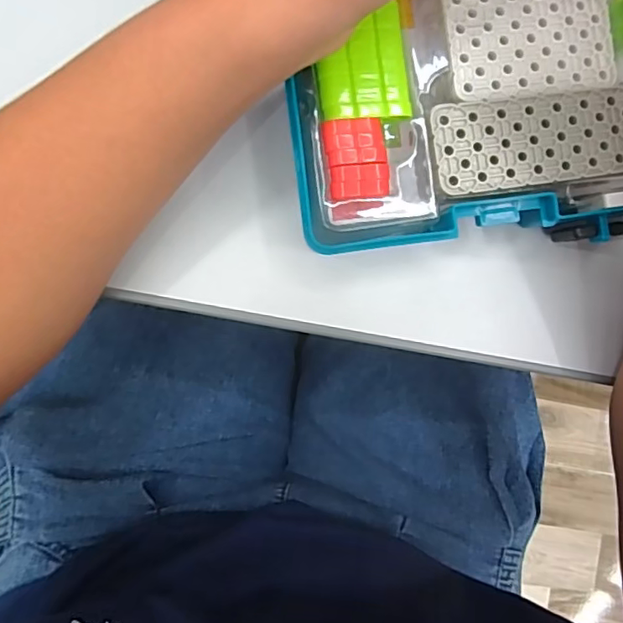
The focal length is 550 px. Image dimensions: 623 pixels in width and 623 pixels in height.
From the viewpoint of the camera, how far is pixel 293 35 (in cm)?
16.6

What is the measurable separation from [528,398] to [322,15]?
369 millimetres

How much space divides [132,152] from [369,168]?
91 millimetres

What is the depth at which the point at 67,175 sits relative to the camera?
0.596 ft

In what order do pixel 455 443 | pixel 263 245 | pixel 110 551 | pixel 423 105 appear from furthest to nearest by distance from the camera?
pixel 455 443, pixel 110 551, pixel 263 245, pixel 423 105

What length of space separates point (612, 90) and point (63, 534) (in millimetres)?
413

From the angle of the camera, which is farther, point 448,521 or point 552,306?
point 448,521

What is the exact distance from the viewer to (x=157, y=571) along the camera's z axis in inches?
12.79

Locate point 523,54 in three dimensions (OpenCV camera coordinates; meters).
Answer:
(0.093, -0.112, 0.226)

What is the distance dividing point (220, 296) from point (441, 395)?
20.3cm

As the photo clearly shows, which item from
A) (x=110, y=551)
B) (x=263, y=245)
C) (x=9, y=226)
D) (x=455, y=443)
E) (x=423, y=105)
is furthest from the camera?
(x=455, y=443)

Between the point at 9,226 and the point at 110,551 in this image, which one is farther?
the point at 110,551

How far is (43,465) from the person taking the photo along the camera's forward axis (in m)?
0.381

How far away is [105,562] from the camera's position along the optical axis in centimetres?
34.9

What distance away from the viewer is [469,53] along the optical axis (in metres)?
0.224

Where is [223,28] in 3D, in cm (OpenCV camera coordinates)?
(-2.6, -8.5, 16.1)

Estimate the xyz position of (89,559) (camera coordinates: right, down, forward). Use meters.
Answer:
(-0.134, 0.151, 0.357)

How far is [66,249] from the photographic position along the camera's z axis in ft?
0.644

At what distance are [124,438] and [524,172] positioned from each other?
299 mm

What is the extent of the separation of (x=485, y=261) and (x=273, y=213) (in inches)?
4.17

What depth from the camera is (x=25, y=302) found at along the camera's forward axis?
0.201 meters

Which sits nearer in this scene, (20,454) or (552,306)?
(552,306)

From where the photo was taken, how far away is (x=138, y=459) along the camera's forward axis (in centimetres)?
37.9
